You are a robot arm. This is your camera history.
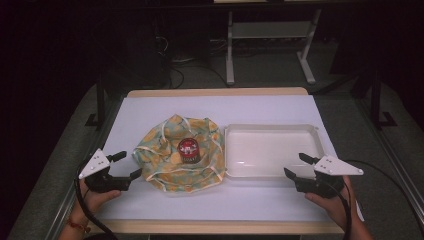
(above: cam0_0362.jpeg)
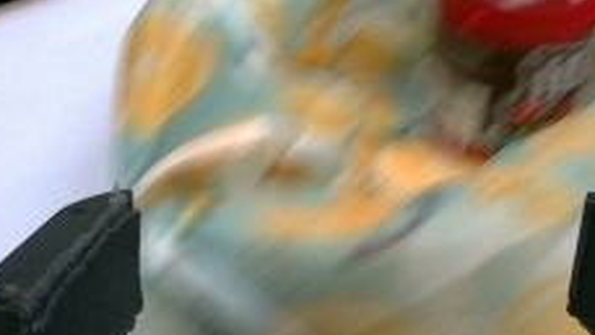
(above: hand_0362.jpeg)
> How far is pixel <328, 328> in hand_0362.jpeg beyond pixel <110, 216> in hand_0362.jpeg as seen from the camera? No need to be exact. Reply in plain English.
How much farther pixel <328, 328> in hand_0362.jpeg is than pixel <110, 216> in hand_0362.jpeg from the camera: 0.06 m.
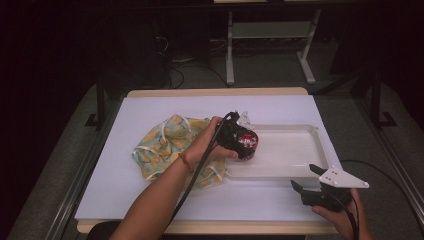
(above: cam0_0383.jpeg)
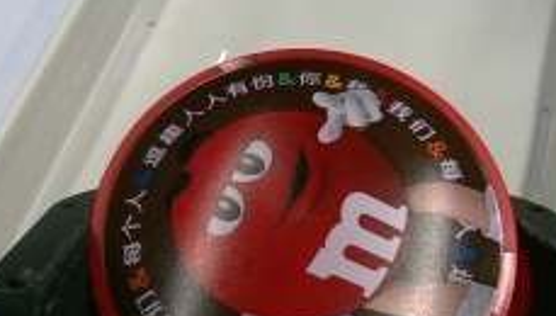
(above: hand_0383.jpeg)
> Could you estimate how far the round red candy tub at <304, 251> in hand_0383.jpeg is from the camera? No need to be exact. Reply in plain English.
From the lens, the round red candy tub at <304, 251> in hand_0383.jpeg is about 0.08 m away.
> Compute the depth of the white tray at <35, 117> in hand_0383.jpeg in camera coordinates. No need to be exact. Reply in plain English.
The estimated depth of the white tray at <35, 117> in hand_0383.jpeg from the camera is 0.21 m.
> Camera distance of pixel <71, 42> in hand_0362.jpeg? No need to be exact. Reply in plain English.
The camera depth at pixel <71, 42> in hand_0362.jpeg is 0.34 m.
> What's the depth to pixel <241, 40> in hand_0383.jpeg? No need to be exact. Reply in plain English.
Seen from the camera, pixel <241, 40> in hand_0383.jpeg lies at a depth of 0.25 m.
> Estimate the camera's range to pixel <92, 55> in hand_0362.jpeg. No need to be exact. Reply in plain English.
The depth of pixel <92, 55> in hand_0362.jpeg is 0.33 m.
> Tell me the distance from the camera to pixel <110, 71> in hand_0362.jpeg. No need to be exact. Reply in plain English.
The z-distance from the camera to pixel <110, 71> in hand_0362.jpeg is 0.31 m.
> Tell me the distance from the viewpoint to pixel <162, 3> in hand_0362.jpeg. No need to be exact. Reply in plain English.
Pixel <162, 3> in hand_0362.jpeg lies at roughly 0.20 m from the camera.
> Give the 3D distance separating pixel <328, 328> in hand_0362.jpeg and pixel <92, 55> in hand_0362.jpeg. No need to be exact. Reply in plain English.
The segment joining pixel <328, 328> in hand_0362.jpeg and pixel <92, 55> in hand_0362.jpeg has a length of 0.25 m.
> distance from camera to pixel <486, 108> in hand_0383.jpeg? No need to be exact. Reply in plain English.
Judging by eye, pixel <486, 108> in hand_0383.jpeg is 0.22 m from the camera.
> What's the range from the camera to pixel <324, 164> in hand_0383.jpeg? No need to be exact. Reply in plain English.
Pixel <324, 164> in hand_0383.jpeg lies at roughly 0.08 m from the camera.
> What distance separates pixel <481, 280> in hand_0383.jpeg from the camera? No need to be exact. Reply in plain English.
The camera's distance to pixel <481, 280> in hand_0383.jpeg comes out to 0.07 m.
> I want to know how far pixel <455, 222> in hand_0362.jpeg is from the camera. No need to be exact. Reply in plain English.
The distance between the lens and pixel <455, 222> in hand_0362.jpeg is 0.13 m.
